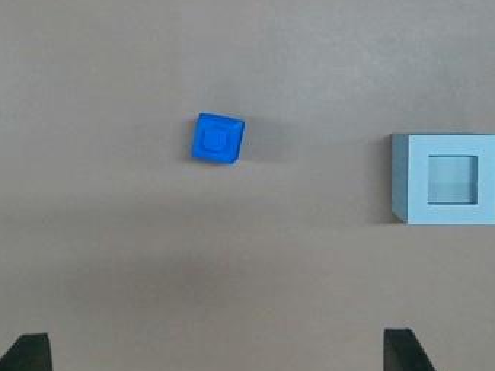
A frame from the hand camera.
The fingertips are 0.495 m off the table.
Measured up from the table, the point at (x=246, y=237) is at 0.000 m.
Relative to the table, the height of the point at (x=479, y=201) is 0.079 m.
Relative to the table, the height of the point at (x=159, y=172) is 0.000 m.
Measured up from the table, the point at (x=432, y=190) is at 0.068 m.
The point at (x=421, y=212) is 0.079 m above the table.
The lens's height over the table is 0.647 m.
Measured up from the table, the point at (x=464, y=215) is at 0.079 m.
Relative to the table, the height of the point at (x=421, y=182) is 0.079 m.
